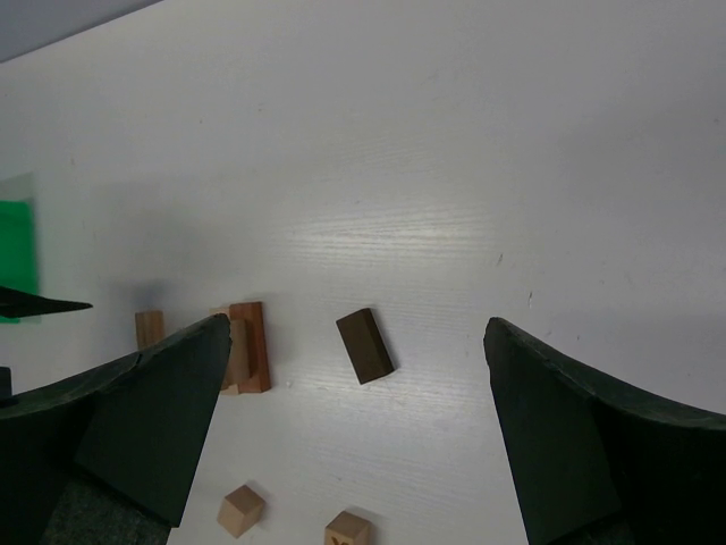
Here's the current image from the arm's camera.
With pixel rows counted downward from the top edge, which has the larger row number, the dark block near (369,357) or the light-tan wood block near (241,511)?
the light-tan wood block
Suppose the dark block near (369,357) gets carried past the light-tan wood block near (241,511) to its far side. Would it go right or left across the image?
left
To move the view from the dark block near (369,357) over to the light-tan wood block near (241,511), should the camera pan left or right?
left
